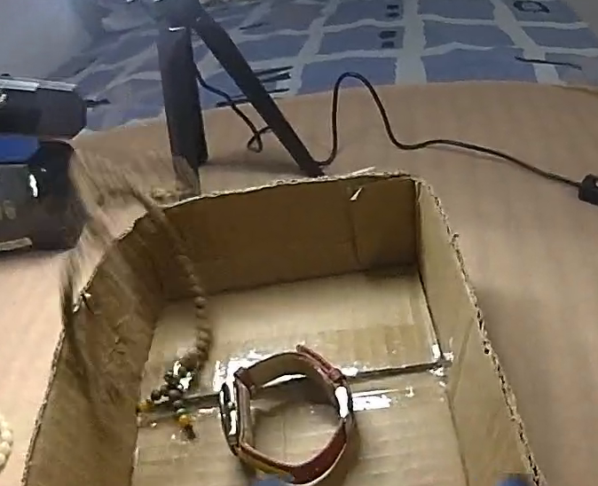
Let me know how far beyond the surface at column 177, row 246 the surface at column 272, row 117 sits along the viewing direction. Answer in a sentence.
Relative to the surface at column 177, row 246, the surface at column 272, row 117 is further back by 9.3 cm.
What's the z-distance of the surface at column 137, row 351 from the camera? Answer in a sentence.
The camera depth at the surface at column 137, row 351 is 28.0 cm.
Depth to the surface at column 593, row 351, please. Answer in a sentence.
The surface at column 593, row 351 lies at roughly 24.1 cm from the camera.
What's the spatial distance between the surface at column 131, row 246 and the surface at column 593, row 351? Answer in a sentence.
The Euclidean distance from the surface at column 131, row 246 to the surface at column 593, row 351 measures 25.1 cm.
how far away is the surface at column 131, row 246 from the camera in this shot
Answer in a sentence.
From the lens, the surface at column 131, row 246 is about 29.5 cm away.
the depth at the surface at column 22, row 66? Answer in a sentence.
From the viewpoint of this photo, the surface at column 22, row 66 is 96.8 cm away.
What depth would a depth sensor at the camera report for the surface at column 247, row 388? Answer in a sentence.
The z-distance from the camera to the surface at column 247, row 388 is 23.8 cm.
